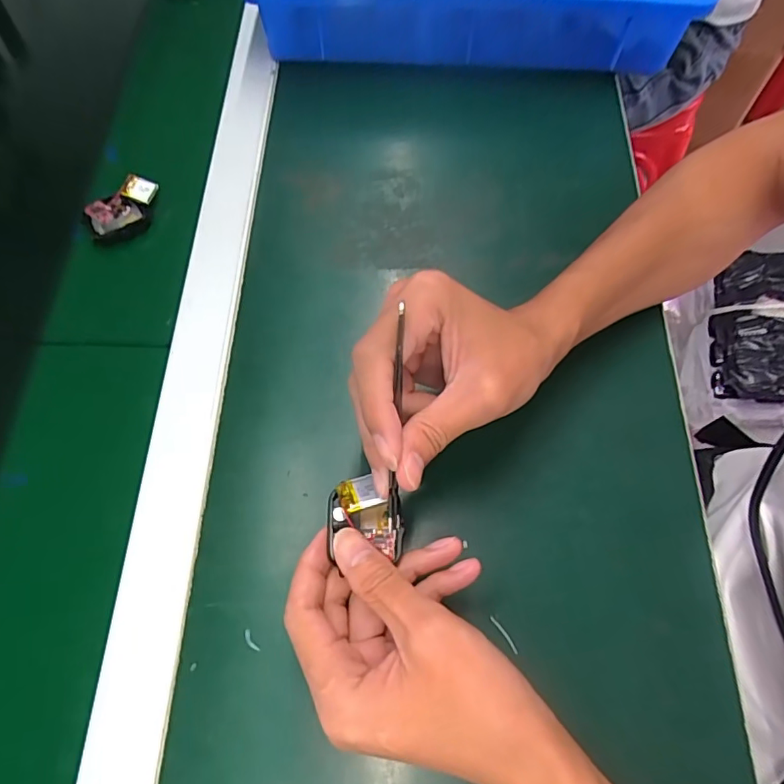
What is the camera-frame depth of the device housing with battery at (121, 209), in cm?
39.4
